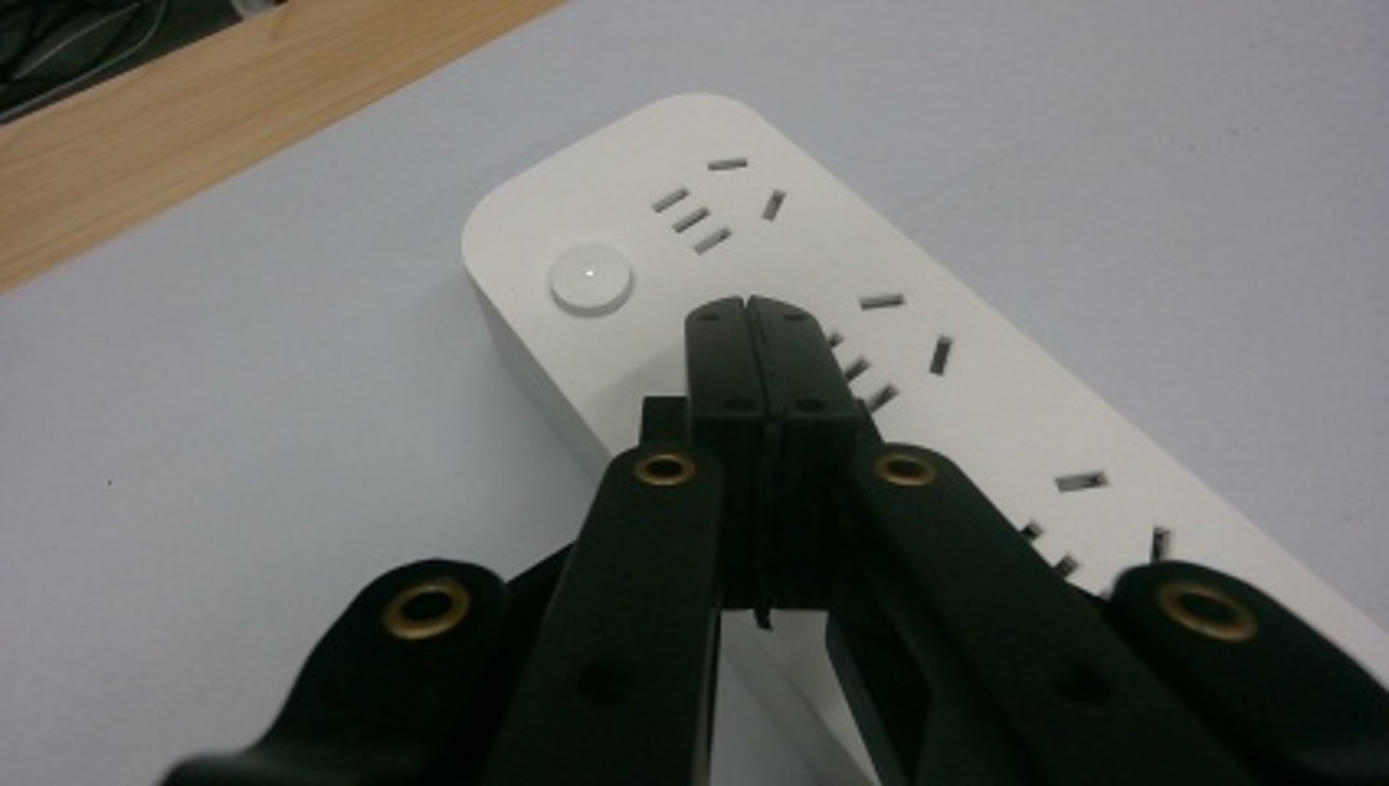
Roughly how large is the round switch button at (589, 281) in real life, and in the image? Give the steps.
True size ≈ 1.4 cm
Opposite edges: (551, 281), (630, 281)
Size in pixels = 630 - 551 = 79 px
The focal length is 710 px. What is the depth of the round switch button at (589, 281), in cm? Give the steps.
Depth = focal length · true size / size in pixels = 710 · 1.4 / 79 = 12.6 cm
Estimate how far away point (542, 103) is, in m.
0.194
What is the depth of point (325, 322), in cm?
16.1
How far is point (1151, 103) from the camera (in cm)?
18.8
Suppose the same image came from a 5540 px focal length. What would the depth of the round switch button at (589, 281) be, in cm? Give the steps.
Depth = focal length · true size / size in pixels = 5540 · 1.4 / 79 = 98.2 cm
